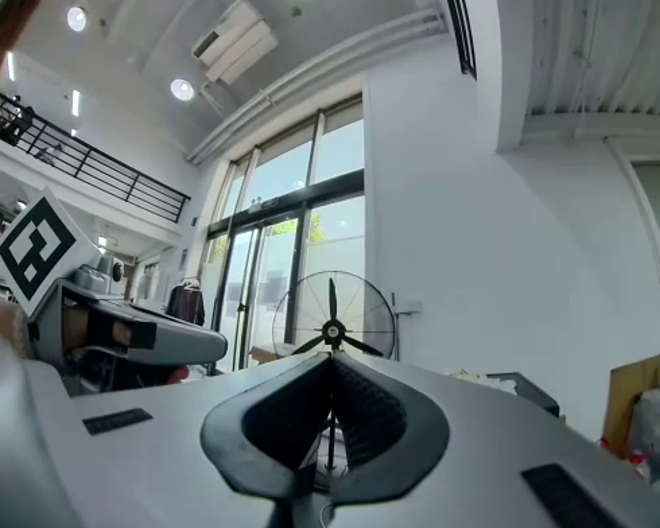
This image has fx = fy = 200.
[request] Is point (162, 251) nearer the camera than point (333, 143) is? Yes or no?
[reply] No.
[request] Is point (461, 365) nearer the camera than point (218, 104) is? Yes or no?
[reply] Yes.
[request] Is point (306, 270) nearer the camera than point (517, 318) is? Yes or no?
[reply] No.
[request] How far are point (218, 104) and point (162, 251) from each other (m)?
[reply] Looks like 3.70 meters.
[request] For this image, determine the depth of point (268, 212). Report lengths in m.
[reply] Approximately 2.77 meters.
